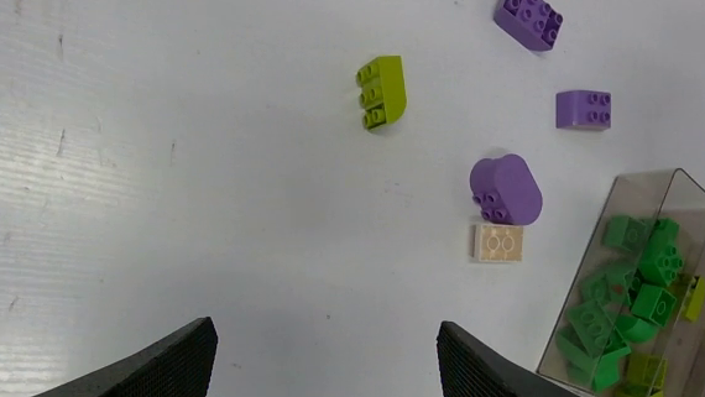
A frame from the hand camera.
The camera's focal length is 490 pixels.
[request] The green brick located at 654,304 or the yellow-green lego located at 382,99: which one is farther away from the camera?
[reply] I'd go with the green brick.
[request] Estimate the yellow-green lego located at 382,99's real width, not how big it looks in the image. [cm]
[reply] Something like 3.3 centimetres.
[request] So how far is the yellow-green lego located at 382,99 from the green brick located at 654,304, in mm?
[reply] 317 millimetres or so.
